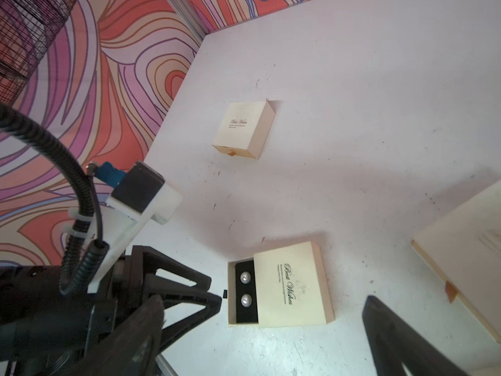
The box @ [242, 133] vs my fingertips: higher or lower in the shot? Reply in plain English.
The box @ [242, 133] is higher in the shot.

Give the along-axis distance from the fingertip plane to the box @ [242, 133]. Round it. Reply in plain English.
Roughly 31 cm ahead of the tips.

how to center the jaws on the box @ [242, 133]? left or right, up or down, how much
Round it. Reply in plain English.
4 cm to the left and 0 cm up in the gripper's frame.

